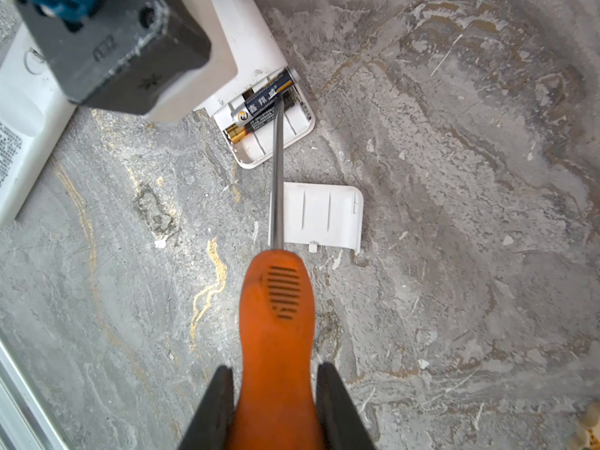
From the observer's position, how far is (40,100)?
182mm

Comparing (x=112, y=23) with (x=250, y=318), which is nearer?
(x=112, y=23)

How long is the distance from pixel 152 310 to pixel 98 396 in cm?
7.7

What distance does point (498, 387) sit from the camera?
219 millimetres

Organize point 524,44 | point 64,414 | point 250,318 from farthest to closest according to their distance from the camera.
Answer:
point 64,414, point 524,44, point 250,318

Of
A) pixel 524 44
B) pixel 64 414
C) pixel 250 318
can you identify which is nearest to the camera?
pixel 250 318

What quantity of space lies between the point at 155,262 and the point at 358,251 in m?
0.134

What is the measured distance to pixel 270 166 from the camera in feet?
0.666

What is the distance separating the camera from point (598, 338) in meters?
0.212

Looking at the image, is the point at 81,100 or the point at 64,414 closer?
the point at 81,100

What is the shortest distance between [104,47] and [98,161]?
6.76 inches

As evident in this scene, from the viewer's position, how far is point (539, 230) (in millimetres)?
203

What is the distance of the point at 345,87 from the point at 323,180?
54 millimetres

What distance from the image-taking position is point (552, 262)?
0.675 ft

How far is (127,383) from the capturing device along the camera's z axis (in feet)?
0.759

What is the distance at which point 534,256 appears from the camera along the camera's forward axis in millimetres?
206

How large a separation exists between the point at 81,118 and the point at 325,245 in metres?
0.181

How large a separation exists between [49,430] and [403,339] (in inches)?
10.52

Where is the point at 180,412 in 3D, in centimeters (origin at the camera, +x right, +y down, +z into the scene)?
(-8.6, 12.3, 23.3)

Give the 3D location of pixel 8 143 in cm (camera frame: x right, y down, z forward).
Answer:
(-18.5, -4.8, 18.7)

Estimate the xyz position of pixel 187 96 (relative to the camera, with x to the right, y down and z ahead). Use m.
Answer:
(-0.035, -0.037, 0.095)

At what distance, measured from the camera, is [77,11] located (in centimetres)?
6.1

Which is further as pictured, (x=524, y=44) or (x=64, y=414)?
(x=64, y=414)
